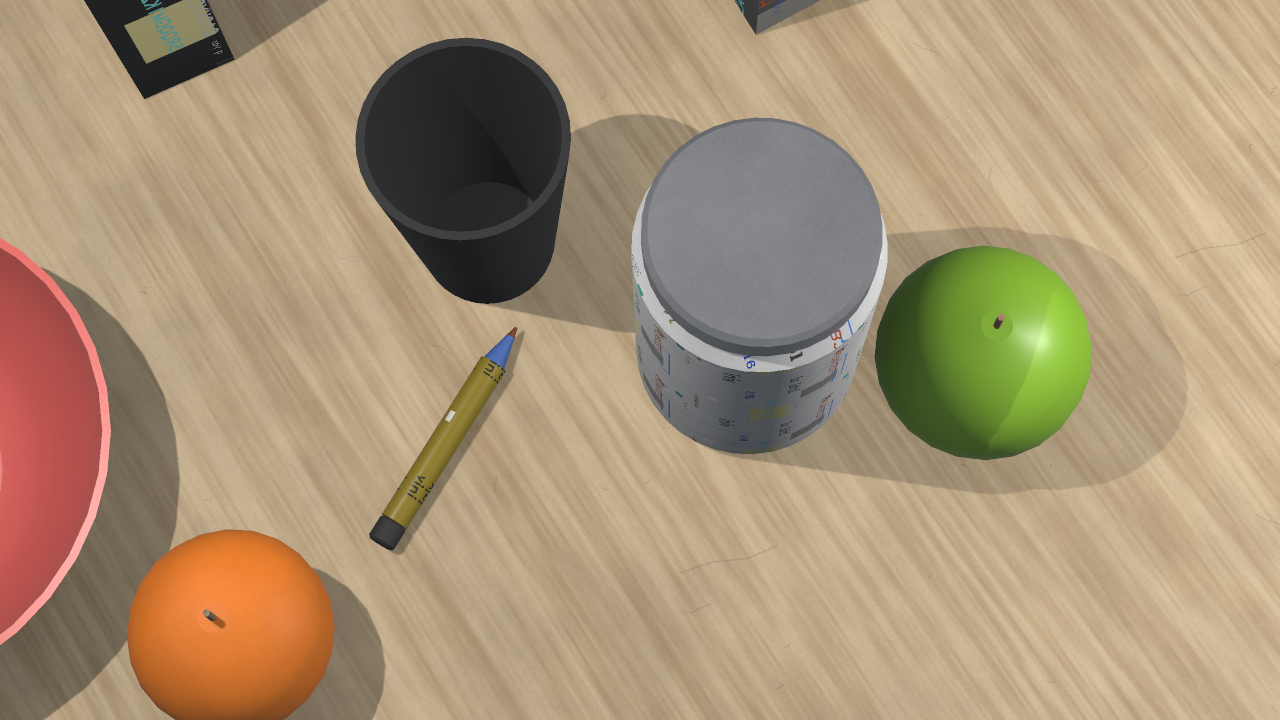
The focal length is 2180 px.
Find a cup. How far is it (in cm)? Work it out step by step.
Position in the image: (469, 163)
Edges: (396, 225), (562, 99)
Apparent size = sqrt((562 - 396)^2 + (225 - 99)^2) = 208 px
Physical size ≈ 7.1 cm
Distance = focal length * physical size / apparent size = 2180 * 7.1 / 208 = 74.4 cm
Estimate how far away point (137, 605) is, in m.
0.75
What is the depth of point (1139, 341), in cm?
82.5
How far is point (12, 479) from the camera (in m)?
0.81
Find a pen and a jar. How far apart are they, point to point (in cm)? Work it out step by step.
Pen: at (442, 445), depth ≈ 80.6 cm
Jar: at (755, 283), depth ≈ 68.2 cm
Difference across the image ≈ 12.3 cm
Depth difference = 80.6 - 68.2 = 12.4 cm
Straight-line distance = sqrt(difference across the image^2 + depth difference^2) = sqrt(12.3^2 + 12.4^2) = 17.5 cm
